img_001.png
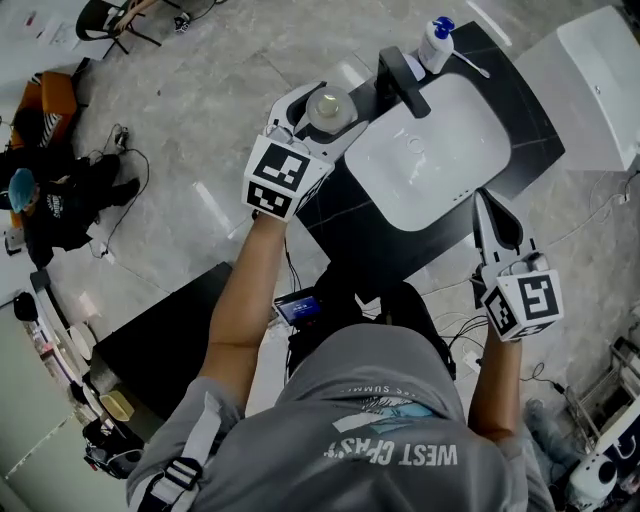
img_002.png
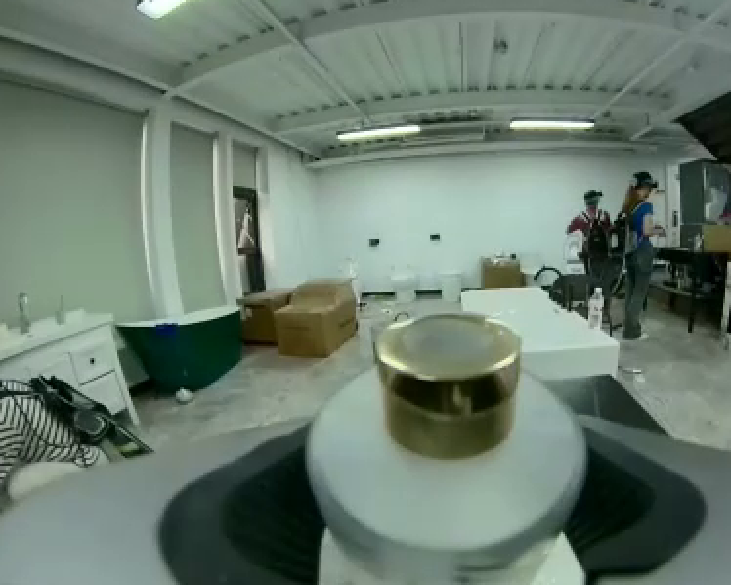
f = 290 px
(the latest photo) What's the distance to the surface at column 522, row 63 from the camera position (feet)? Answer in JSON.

{"estimate_ft": 7.4}

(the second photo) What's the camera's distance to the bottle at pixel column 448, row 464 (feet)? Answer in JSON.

{"estimate_ft": 0.2}

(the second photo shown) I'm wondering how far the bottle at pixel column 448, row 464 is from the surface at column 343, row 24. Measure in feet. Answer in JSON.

{"estimate_ft": 8.7}

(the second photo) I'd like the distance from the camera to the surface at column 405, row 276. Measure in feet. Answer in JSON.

{"estimate_ft": 15.5}

